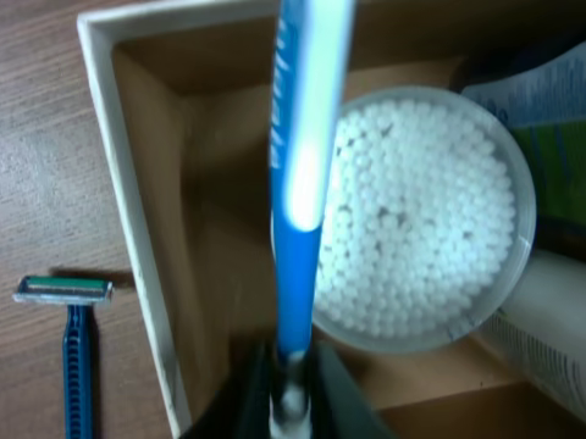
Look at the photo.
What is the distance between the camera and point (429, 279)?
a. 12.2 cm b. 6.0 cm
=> a
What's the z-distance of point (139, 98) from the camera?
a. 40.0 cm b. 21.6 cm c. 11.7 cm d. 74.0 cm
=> c
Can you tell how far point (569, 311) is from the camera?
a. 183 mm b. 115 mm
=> b
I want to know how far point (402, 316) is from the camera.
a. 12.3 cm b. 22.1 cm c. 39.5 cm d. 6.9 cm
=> a
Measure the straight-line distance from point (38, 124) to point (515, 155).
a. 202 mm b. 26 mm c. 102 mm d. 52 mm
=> a
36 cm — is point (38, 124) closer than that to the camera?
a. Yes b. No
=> a
